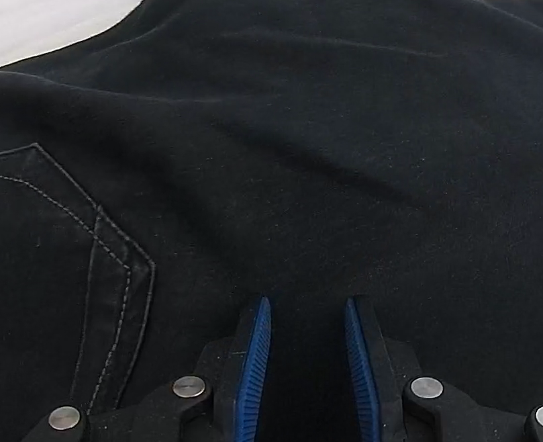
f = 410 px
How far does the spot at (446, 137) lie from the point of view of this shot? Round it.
13 centimetres.

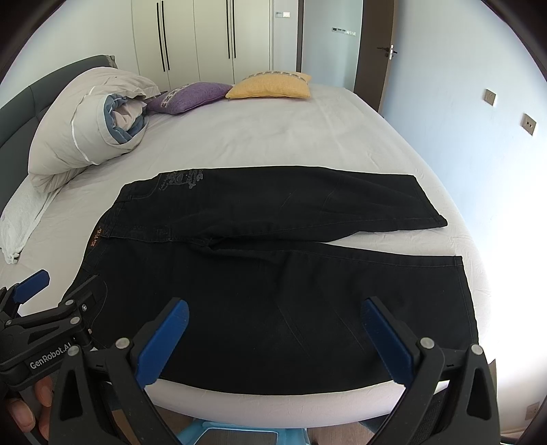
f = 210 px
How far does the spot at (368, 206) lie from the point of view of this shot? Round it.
37 centimetres.

